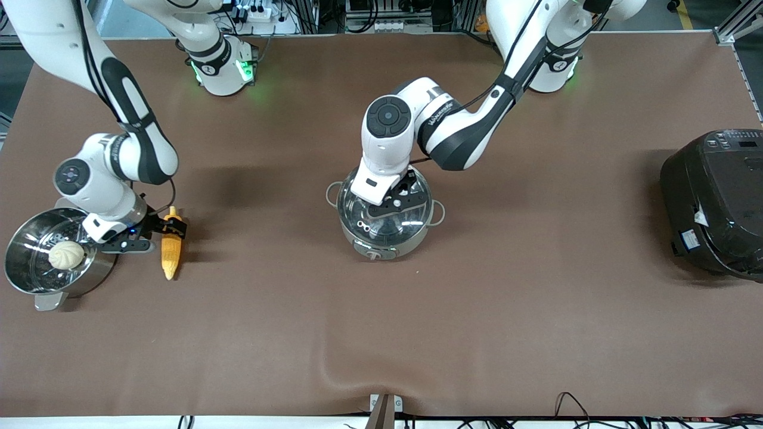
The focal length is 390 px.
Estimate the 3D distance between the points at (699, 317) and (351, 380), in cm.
90.4
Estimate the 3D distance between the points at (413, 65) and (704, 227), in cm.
91.9
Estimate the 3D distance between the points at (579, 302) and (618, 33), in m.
0.95
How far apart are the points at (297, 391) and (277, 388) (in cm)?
5.2
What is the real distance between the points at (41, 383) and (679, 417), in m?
1.57
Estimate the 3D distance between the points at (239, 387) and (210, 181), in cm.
59.0
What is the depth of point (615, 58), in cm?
130.4
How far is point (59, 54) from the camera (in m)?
0.65
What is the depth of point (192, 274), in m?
1.08
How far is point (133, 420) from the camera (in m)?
0.96
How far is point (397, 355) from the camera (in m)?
0.99
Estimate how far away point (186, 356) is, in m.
1.00
